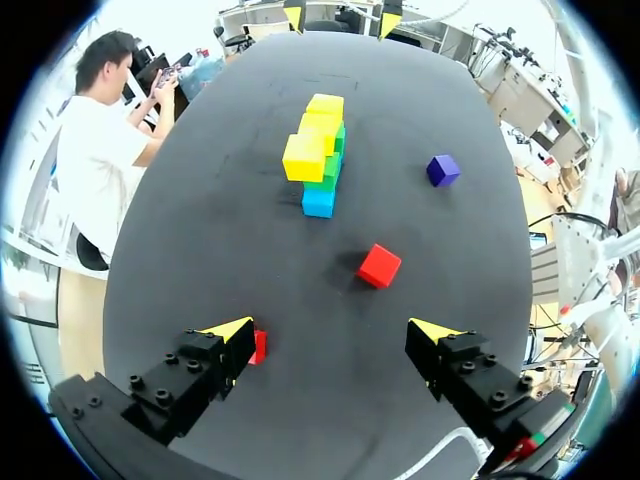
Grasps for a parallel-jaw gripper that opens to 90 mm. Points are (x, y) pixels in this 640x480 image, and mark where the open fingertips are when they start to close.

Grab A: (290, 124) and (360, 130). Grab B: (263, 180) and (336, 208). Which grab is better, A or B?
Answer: A

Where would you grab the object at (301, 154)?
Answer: [[286, 133], [360, 152]]

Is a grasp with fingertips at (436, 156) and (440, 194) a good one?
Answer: Yes

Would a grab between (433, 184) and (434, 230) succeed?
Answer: No

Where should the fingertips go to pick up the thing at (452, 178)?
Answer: [[424, 156], [448, 195]]

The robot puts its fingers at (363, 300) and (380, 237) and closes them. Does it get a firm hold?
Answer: Yes

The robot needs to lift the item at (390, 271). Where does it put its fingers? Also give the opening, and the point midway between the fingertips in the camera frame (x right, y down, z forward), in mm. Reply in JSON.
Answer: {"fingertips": [[354, 254], [396, 282]], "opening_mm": 53, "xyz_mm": [47, 25, 211]}

